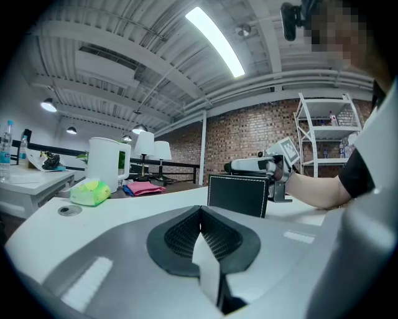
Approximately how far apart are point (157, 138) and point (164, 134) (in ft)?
1.94

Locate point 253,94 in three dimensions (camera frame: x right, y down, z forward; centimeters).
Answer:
(145.1, -173.5, 202.2)

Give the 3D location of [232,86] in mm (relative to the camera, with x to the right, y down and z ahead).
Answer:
(750, -1658, 1763)

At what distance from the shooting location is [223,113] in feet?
8.16

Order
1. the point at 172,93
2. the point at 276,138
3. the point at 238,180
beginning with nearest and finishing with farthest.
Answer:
the point at 238,180, the point at 276,138, the point at 172,93

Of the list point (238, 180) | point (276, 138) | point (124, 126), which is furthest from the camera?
point (124, 126)

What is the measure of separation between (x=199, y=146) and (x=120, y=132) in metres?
4.39

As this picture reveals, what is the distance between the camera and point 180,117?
3589 millimetres

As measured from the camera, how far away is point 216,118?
2605 millimetres

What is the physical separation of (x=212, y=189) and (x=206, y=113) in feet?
9.82

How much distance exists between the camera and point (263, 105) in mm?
1873

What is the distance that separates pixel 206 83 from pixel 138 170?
8.025 ft

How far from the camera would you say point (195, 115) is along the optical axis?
285.4cm

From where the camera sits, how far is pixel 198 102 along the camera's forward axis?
2.54 metres

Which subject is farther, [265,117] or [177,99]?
[177,99]

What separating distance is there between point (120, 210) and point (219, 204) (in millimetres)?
257

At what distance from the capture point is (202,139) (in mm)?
2631

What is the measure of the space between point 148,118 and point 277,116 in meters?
4.62

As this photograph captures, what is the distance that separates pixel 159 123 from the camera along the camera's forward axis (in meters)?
4.17

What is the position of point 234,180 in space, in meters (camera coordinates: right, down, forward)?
(0.044, 0.027, 0.114)

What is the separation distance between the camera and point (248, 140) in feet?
6.72

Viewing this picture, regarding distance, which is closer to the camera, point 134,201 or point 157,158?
point 134,201

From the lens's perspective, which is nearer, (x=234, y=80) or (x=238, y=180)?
(x=238, y=180)
